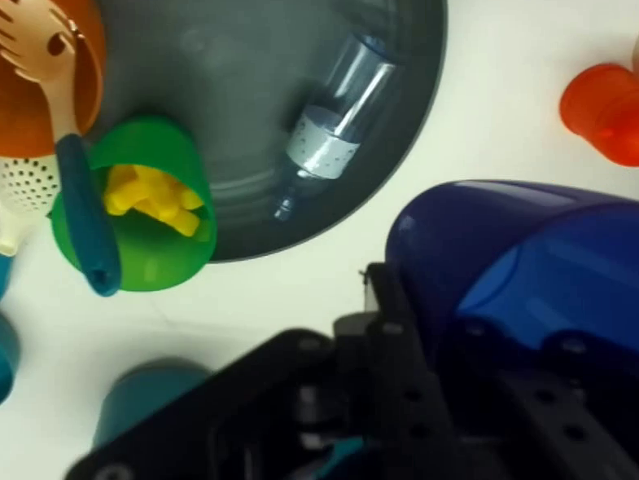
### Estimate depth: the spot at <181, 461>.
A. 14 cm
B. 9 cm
B

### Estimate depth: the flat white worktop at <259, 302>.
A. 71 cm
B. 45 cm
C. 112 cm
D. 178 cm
B

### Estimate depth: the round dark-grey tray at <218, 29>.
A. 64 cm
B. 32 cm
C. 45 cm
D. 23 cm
B

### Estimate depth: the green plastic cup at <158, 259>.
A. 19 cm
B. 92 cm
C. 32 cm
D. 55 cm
C

